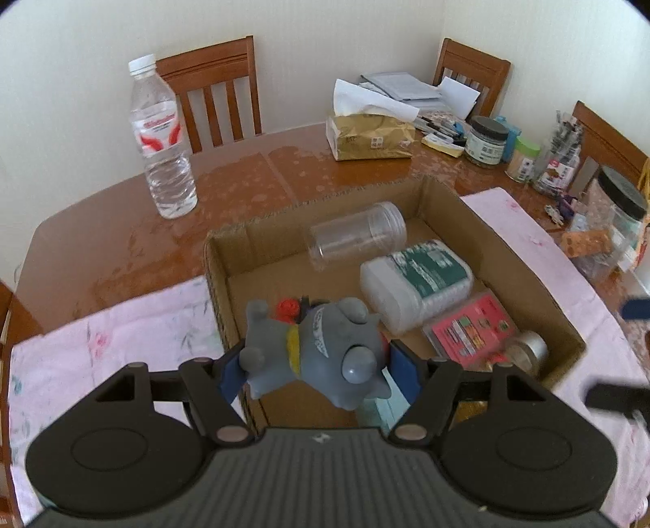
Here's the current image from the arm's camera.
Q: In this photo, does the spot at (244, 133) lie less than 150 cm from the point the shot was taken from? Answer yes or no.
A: Yes
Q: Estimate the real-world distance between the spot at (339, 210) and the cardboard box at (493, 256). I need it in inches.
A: Straight line: 6.2 in.
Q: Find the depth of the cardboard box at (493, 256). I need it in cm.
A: Depth: 25.6 cm.
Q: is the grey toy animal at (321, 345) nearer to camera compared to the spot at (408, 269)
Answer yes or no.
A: Yes
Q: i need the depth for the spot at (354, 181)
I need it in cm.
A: 42.0 cm from the camera.
